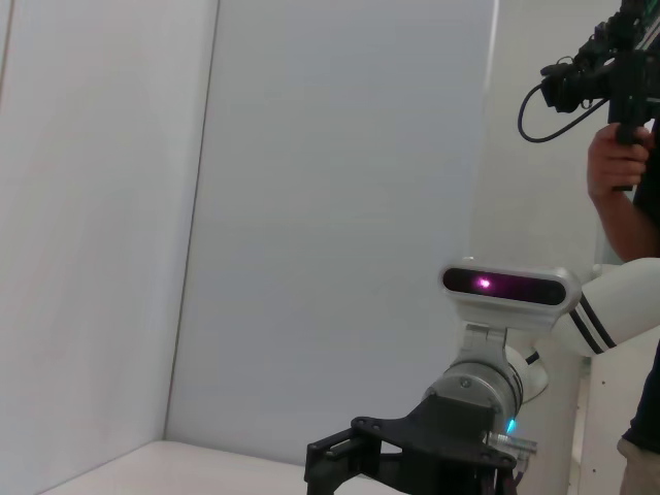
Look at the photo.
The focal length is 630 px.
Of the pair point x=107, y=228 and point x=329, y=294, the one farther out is point x=329, y=294.
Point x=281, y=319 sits 862 mm from the camera.
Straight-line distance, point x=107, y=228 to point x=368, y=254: 327 mm.
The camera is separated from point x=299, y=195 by 856 mm.
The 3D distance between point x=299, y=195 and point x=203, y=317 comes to 221 mm.
